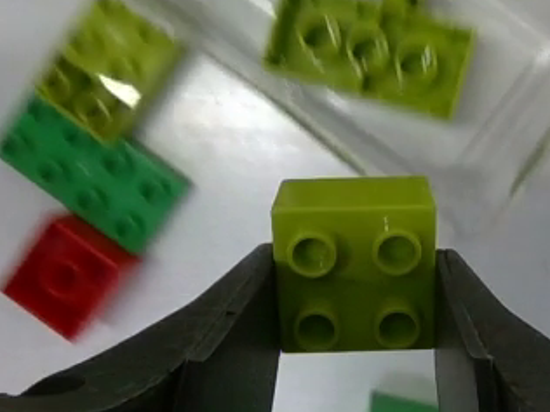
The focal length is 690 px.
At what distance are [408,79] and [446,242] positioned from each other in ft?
0.205

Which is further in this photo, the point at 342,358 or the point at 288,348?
the point at 342,358

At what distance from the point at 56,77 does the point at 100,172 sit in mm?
35

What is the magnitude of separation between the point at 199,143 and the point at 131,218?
0.114 ft

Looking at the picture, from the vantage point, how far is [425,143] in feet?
0.778

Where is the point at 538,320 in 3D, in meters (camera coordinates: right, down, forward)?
(0.095, 0.042, 0.238)

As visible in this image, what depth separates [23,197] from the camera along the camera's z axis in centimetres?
26.4

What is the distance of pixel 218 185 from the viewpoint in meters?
0.252

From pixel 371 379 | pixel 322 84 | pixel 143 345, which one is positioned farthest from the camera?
pixel 371 379

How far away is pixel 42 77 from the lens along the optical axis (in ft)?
0.781

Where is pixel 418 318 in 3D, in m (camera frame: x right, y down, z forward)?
(0.029, 0.023, 0.135)

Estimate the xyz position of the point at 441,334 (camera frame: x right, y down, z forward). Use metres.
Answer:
(0.029, 0.023, 0.118)

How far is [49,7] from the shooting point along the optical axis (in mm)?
254

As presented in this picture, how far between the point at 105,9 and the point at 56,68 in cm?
2.6

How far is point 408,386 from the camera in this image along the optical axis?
248 millimetres

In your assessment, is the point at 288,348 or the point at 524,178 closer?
the point at 288,348

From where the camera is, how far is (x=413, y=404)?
0.245m

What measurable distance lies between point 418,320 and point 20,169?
0.169 meters

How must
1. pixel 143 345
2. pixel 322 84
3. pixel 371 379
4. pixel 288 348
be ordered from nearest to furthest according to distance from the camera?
pixel 143 345 < pixel 288 348 < pixel 322 84 < pixel 371 379

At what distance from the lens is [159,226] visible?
0.814 feet

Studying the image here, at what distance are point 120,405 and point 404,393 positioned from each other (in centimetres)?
19.7

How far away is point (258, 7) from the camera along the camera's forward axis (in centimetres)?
24.2

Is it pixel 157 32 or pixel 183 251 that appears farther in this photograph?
pixel 183 251
